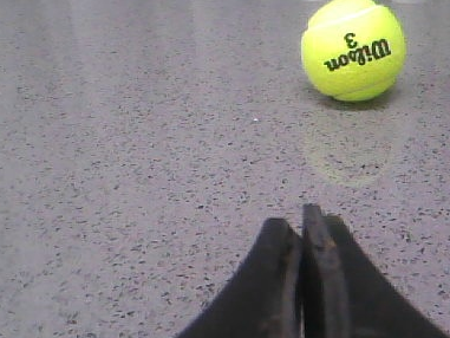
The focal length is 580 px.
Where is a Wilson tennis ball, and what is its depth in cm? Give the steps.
Position in the image: (352, 38)
Edge pixels: (301, 49), (405, 49)
Span in the image = 405 - 301 = 104 px
Physical span ≈ 6.6 cm
Depth = focal length * physical span / span in the image = 580 * 6.6 / 104 = 36.8 cm
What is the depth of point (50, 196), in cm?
28.5
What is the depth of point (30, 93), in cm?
40.8
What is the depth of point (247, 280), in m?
0.09
